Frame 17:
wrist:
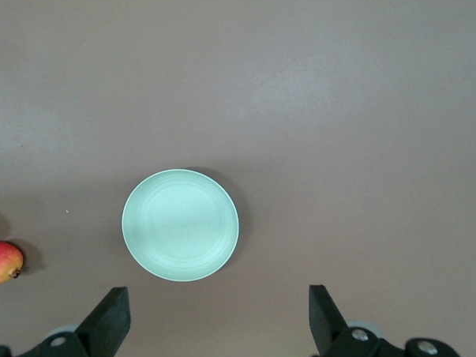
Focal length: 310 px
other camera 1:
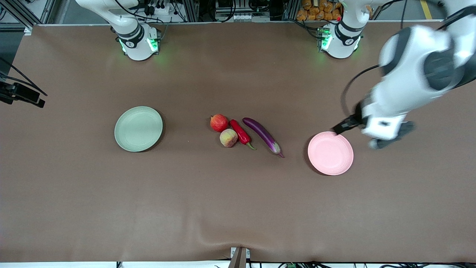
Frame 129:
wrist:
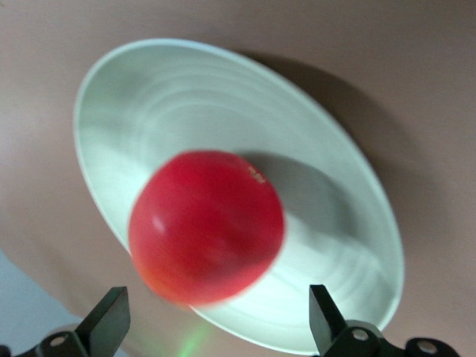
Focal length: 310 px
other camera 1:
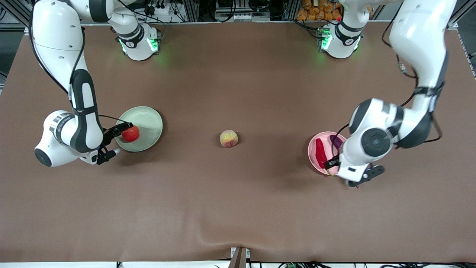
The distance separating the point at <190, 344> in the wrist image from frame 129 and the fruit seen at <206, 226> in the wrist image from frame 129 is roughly 13.6 inches.
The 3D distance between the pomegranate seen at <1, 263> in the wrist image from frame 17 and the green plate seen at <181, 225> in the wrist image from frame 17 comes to 13.5 inches.
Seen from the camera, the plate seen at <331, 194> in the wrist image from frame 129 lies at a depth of 6.1 inches.
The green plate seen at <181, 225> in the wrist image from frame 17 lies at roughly 23.8 inches from the camera.
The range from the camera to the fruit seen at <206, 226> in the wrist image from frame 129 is 5.2 inches.
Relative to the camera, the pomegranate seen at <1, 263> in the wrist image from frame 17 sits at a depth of 22.5 inches.
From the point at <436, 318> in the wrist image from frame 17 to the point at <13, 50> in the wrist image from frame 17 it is 39.2 inches.
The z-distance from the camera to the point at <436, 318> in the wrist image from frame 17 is 25.1 inches.
